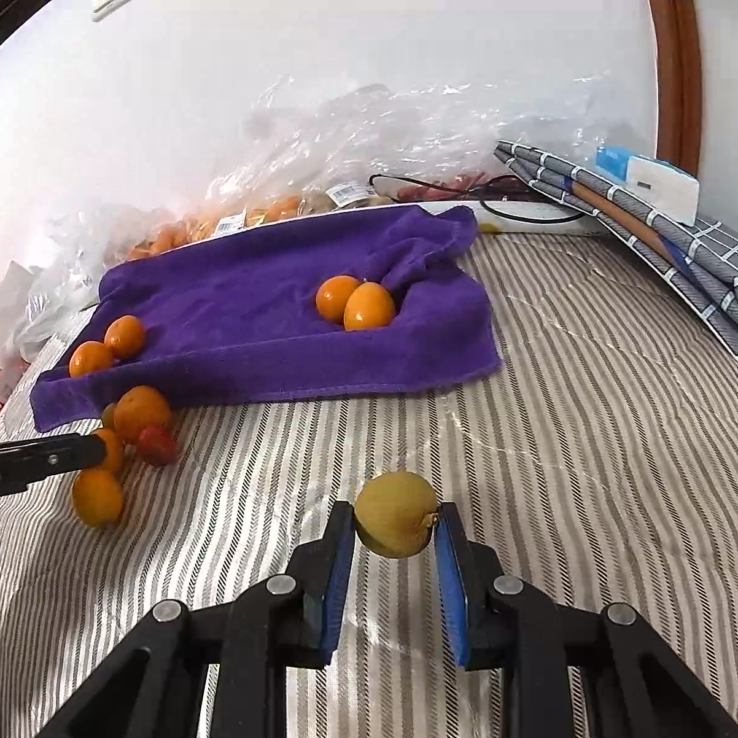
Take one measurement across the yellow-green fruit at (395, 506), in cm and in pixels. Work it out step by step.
True span: about 2.9 cm
Edge pixels: (382, 556), (406, 470)
Span in pixels = sqrt((406 - 382)^2 + (556 - 470)^2) = 89 px
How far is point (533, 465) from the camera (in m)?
0.168
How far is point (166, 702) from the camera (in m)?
0.043
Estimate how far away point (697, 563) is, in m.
0.119
